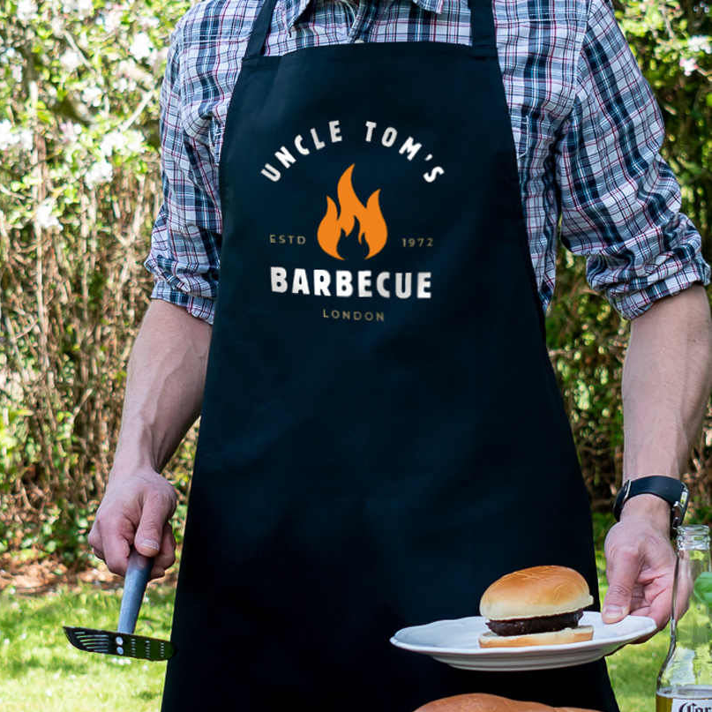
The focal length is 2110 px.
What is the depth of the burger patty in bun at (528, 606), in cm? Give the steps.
Edges: (480, 602), (592, 602)
Actual size ≈ 11.3 cm
Size in the image = 592 - 480 = 112 px
Depth = focal length * actual size / size in the image = 2110 * 11.3 / 112 = 212.9 cm
